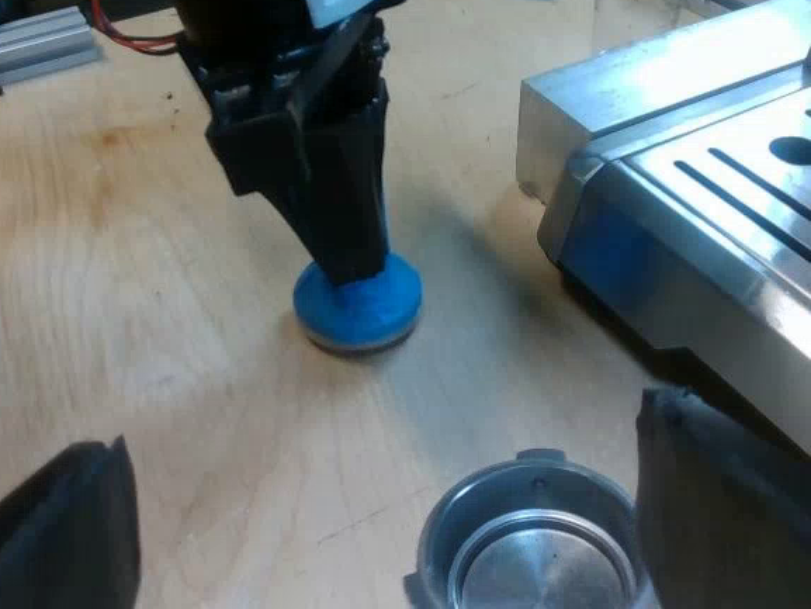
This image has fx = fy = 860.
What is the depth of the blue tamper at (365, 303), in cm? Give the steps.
Real size ≈ 4.9 cm
Endpoints: (295, 313), (422, 295)
Apparent size = √((422 − 295)² + (313 − 295)²) = 128 px
Distance = focal length × real size / apparent size = 860 × 4.9 / 128 = 32.9 cm
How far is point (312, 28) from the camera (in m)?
0.241
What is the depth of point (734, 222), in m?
0.281
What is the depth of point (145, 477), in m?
0.292
